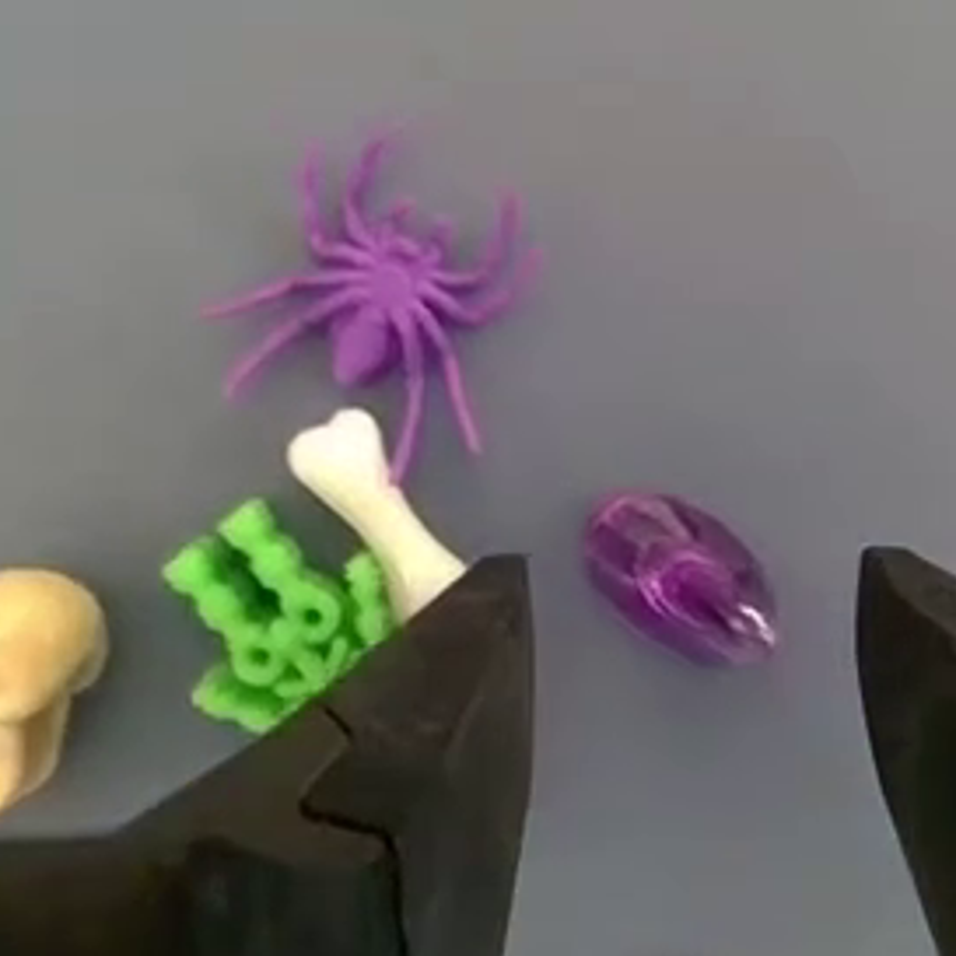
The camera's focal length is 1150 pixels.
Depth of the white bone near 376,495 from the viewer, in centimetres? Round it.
Its depth is about 12 cm.
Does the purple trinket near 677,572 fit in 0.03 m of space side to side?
Yes.
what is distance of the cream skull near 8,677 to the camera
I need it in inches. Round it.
4 in, roughly.
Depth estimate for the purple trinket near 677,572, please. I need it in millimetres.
It's roughly 126 mm from the lens.
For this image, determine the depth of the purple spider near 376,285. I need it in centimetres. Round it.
It's about 12 cm away.
